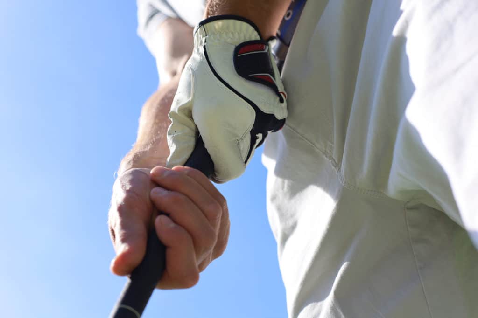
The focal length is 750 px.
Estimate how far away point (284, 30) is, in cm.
75.7
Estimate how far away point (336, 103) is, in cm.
65.3
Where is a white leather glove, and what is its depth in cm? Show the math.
Position in the image: (226, 97)
Edges: (212, 177), (241, 18)
Apparent size = sqrt((241 - 212)**2 + (177 - 18)**2) = 162 px
Actual size ~ 14.1 cm
Distance = focal length * actual size / apparent size = 750 * 14.1 / 162 = 65.3 cm
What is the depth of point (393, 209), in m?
0.615
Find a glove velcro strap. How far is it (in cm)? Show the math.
Position in the image: (256, 64)
Edges: (241, 43), (283, 101)
Apparent size = sqrt((283 - 241)**2 + (101 - 43)**2) = 72 px
Actual size ~ 6.5 cm
Distance = focal length * actual size / apparent size = 750 * 6.5 / 72 = 67.7 cm
